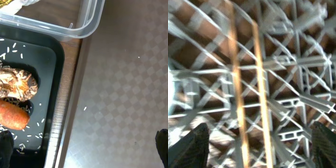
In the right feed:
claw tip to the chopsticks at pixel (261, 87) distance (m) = 0.149
